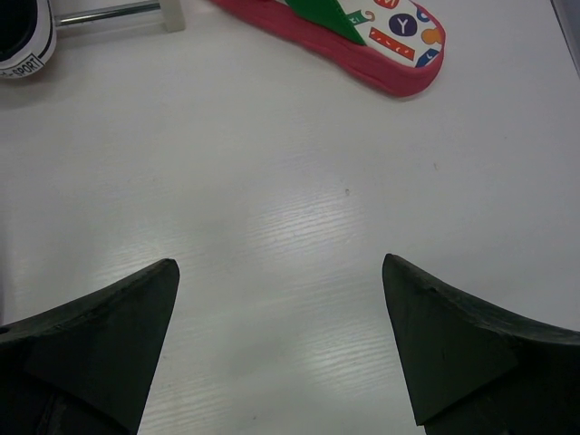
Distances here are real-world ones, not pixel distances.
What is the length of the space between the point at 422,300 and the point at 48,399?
94mm

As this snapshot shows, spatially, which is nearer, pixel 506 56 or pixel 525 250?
pixel 525 250

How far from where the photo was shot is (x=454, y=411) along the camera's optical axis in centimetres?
8.5

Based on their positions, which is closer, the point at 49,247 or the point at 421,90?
the point at 49,247

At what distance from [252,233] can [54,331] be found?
9.02 inches

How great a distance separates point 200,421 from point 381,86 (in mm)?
324

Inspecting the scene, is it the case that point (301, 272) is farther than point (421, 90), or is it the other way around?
point (421, 90)

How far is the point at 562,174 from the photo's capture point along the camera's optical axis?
358 mm

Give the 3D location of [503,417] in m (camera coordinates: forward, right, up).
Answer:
(0.068, 0.041, -0.038)

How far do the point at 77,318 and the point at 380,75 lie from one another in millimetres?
311

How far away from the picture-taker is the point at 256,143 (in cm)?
31.7

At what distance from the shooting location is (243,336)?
0.952 ft

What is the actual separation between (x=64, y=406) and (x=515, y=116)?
422 millimetres

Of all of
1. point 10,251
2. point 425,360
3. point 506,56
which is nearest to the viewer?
point 425,360

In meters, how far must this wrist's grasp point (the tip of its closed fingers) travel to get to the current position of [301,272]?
0.159

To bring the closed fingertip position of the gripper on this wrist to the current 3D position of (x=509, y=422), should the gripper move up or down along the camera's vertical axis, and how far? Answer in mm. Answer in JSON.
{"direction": "down", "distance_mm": 20}

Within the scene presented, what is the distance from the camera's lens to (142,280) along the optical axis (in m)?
0.115

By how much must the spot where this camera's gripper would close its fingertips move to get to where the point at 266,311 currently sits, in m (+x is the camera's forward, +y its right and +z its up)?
(0.147, -0.015, -0.056)

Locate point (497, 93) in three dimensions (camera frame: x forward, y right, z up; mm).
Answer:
(361, 210, 129)

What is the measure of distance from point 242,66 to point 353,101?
0.355 feet

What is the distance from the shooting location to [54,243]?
28.1 cm

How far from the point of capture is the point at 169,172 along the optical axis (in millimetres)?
302

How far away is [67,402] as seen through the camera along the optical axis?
77 millimetres

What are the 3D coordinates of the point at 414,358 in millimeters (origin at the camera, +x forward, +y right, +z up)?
(113, 39, -44)

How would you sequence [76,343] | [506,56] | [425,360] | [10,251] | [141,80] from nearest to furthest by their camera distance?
[76,343] → [425,360] → [10,251] → [141,80] → [506,56]

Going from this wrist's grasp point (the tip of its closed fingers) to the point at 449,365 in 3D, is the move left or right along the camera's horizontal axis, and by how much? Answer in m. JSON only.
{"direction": "right", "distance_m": 0.044}

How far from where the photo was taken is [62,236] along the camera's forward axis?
0.926ft
